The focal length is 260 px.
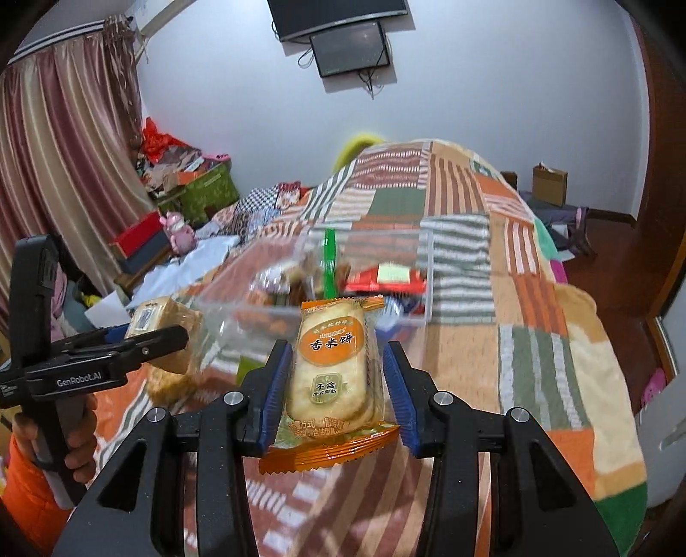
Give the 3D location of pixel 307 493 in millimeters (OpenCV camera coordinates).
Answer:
(-21, 158, 153)

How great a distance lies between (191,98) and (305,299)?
2034 mm

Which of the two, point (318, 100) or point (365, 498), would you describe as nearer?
point (365, 498)

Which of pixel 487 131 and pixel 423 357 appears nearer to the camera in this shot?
pixel 423 357

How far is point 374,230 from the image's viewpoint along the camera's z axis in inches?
16.57

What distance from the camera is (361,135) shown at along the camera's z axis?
139.9 centimetres

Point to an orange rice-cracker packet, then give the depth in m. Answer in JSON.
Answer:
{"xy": [330, 377], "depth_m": 0.104}

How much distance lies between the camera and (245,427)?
6.7cm

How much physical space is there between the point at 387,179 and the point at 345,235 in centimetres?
21.1

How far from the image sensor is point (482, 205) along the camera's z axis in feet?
1.41

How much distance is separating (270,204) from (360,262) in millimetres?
788

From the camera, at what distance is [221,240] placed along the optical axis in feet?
3.16

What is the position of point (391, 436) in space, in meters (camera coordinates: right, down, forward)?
(0.023, 0.061, 0.092)

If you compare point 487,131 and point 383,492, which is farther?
point 487,131

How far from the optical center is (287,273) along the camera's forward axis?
28.2cm

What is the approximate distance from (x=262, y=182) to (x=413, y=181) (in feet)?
4.98

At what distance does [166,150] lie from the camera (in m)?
1.60

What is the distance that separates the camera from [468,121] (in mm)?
1150
